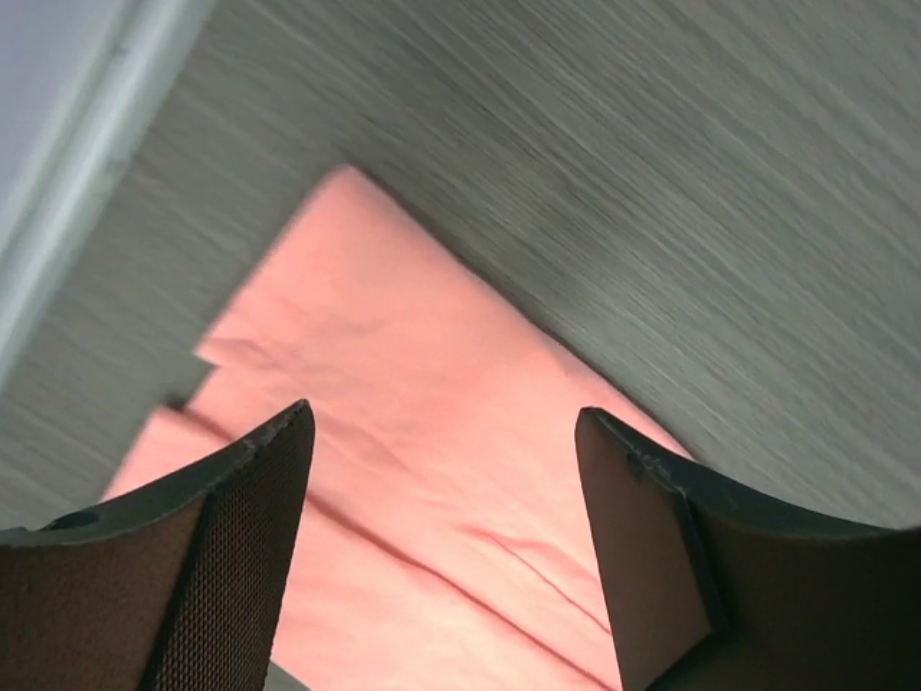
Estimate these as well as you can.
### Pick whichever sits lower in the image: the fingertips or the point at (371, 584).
The point at (371, 584).

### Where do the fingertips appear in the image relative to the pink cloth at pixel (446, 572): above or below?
Above.

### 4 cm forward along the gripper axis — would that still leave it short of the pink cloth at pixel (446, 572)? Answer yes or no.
No.

